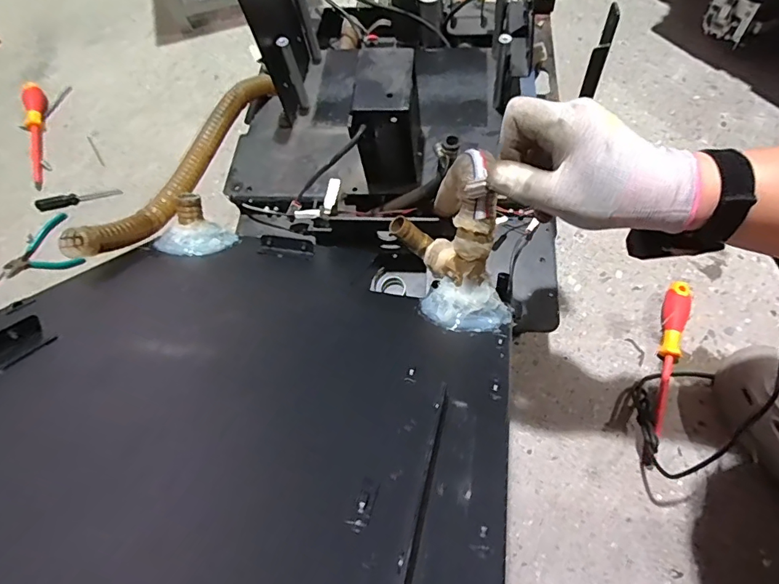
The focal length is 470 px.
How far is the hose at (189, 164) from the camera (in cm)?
54.3
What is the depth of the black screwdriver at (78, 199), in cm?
82.0
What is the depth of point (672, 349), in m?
0.62
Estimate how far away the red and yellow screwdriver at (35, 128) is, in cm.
88.2
